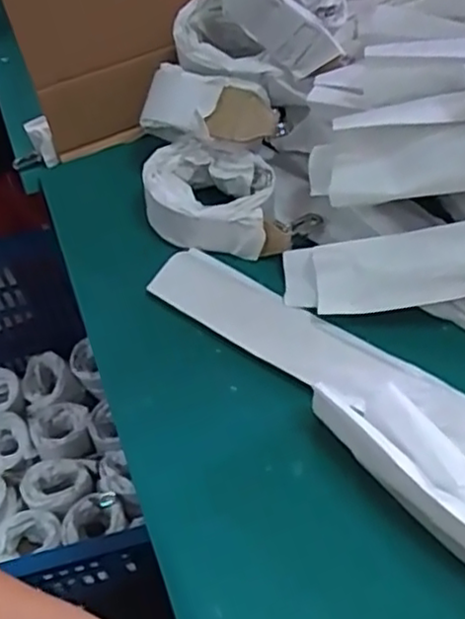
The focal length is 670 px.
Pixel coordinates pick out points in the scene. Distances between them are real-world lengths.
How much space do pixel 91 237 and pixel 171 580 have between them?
0.283 m

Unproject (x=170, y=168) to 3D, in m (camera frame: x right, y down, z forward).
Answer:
(-0.050, -0.114, 0.533)

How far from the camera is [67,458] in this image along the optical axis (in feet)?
3.635

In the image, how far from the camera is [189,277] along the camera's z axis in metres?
0.508

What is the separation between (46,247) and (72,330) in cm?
22.0

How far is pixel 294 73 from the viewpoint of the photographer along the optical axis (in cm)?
51.5

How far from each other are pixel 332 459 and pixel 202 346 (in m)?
0.124

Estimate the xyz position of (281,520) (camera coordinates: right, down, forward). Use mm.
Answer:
(31, 132, 427)

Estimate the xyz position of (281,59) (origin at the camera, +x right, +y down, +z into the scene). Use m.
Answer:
(0.038, -0.195, 0.513)

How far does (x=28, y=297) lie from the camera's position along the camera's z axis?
1.092m

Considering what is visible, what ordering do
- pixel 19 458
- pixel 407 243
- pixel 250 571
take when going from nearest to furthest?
pixel 250 571, pixel 407 243, pixel 19 458

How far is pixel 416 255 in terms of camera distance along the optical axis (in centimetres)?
46.1

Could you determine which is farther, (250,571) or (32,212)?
(32,212)

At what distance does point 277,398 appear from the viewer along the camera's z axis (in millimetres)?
458

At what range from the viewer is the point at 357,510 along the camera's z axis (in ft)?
1.382

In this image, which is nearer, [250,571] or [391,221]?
[250,571]

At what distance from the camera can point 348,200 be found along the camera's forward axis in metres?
0.473

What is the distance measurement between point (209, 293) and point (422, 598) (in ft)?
0.791

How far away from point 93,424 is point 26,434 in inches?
4.75

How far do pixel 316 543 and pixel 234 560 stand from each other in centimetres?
5.2

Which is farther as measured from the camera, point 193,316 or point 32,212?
point 32,212

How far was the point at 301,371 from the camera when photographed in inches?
18.26

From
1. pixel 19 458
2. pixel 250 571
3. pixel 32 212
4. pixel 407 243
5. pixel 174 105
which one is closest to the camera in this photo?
pixel 250 571
